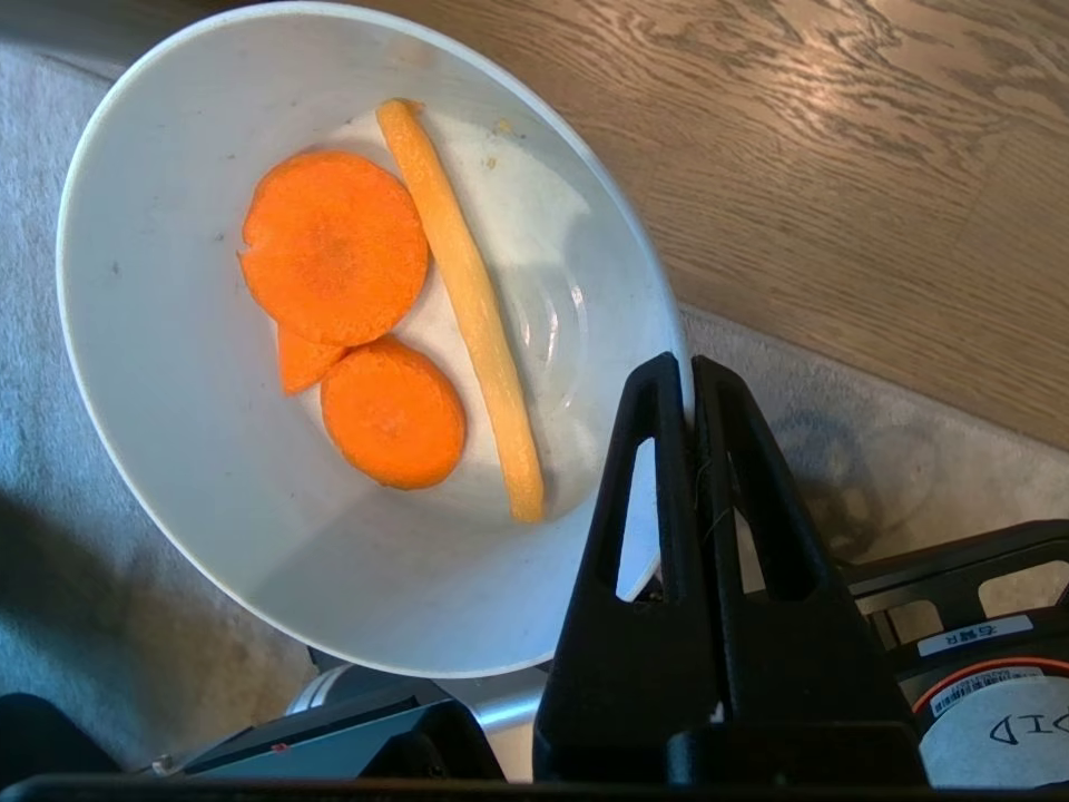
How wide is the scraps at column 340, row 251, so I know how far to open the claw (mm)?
40 mm
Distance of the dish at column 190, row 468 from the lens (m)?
0.151 m
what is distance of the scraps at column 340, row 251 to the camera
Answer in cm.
15.5 cm
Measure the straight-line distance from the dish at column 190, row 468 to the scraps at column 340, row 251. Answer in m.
0.056 m
